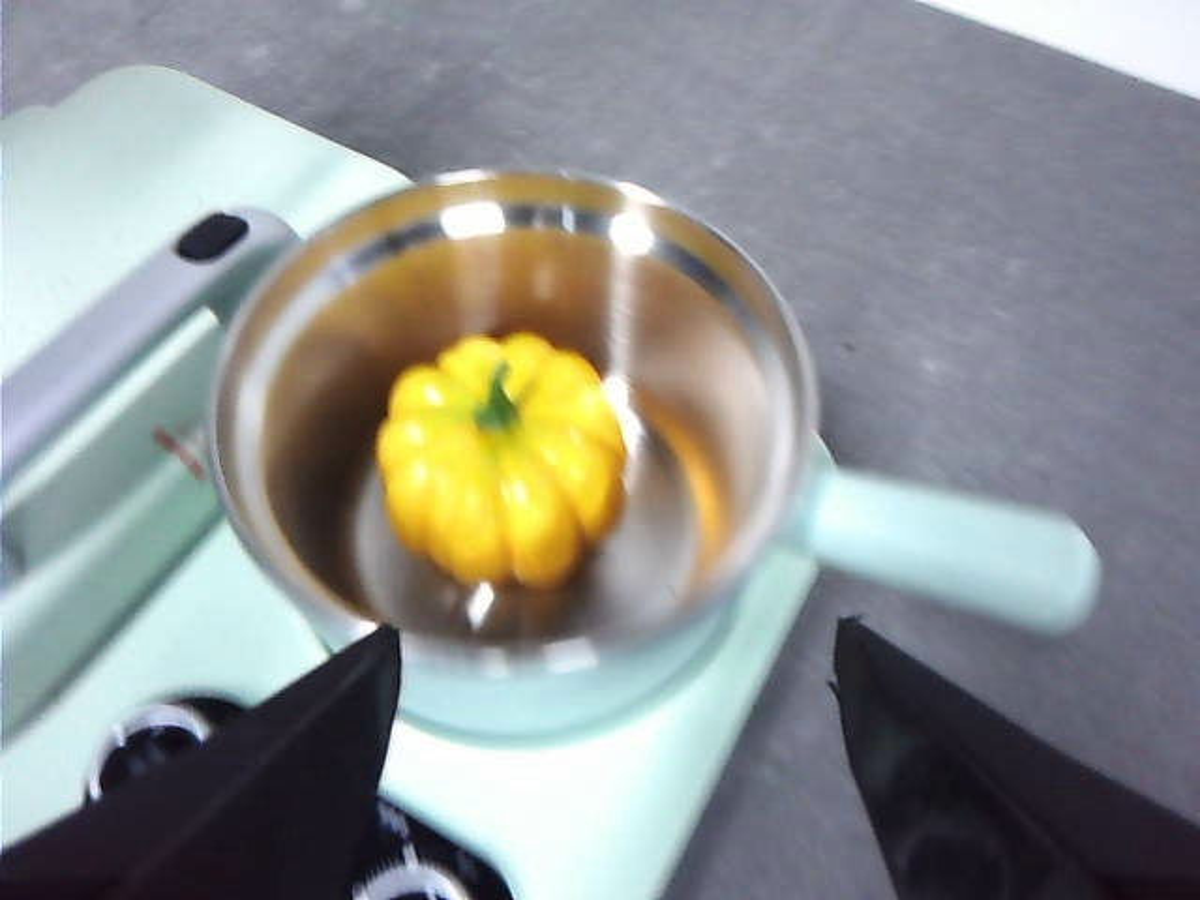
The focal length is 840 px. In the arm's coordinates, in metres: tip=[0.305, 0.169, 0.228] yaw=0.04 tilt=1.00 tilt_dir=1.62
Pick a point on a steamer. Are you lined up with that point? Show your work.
Steamer: at (544, 683)
Where the gripper would land if lowered straight down: (617, 851)
Gap right in the image ≈ -0.016 m
Gap up in the image ≈ 0.020 m
Image right, in the arm's axes = (cos(yaw), sin(yaw)) = (cos(0.04), sin(0.04)) = (0.999, 0.040)
Image up, in the arm's axes = (-sin(yaw), cos(yaw)) = (-0.040, 0.999)
Move = gap right × image right + gap up × image up = -0.016 × (0.999, 0.040) + 0.020 × (-0.040, 0.999) = (-0.017, 0.019) m
New position = tip + move = (0.305, 0.169) + (-0.017, 0.019) = (0.288, 0.188) m
Length of the move = √((-0.017)² + 0.019²) = 0.025 m
Lined up (within 0.02 m)? 0.025 ≥ 0.02, so no
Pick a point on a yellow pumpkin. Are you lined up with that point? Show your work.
Yellow pumpkin: at (501, 454)
Where the gripper would land if lowered straight down: (617, 851)
Gap right in the image ≈ -0.035 m
Gap up in the image ≈ 0.095 m
Image right, in the arm's axes = (cos(yaw), sin(yaw)) = (cos(0.04), sin(0.04)) = (0.999, 0.040)
Image up, in the arm's axes = (-sin(yaw), cos(yaw)) = (-0.040, 0.999)
Move = gap right × image right + gap up × image up = -0.035 × (0.999, 0.040) + 0.095 × (-0.040, 0.999) = (-0.039, 0.094) m
New position = tip + move = (0.305, 0.169) + (-0.039, 0.094) = (0.266, 0.263) m
Length of the move = √((-0.039)² + 0.094²) = 0.102 m
Lined up (within 0.02 m)? 0.102 ≥ 0.02, so no
